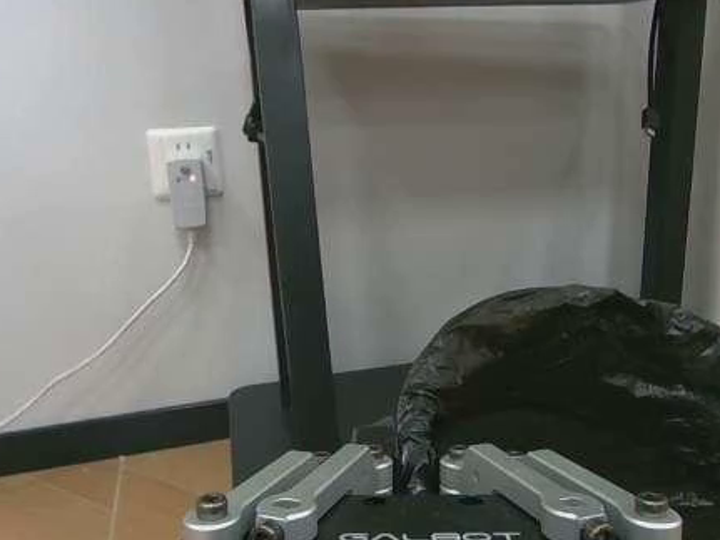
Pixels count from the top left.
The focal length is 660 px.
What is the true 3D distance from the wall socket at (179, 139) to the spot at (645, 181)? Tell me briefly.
About 69.1 centimetres apart.
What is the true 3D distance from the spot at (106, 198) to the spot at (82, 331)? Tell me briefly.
About 17.9 centimetres apart.
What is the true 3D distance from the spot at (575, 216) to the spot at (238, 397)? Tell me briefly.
About 56.4 centimetres apart.
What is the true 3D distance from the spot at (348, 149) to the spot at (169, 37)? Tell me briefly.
About 25.9 centimetres apart.
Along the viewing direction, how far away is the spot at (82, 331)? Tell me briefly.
It's roughly 86.1 centimetres from the lens.
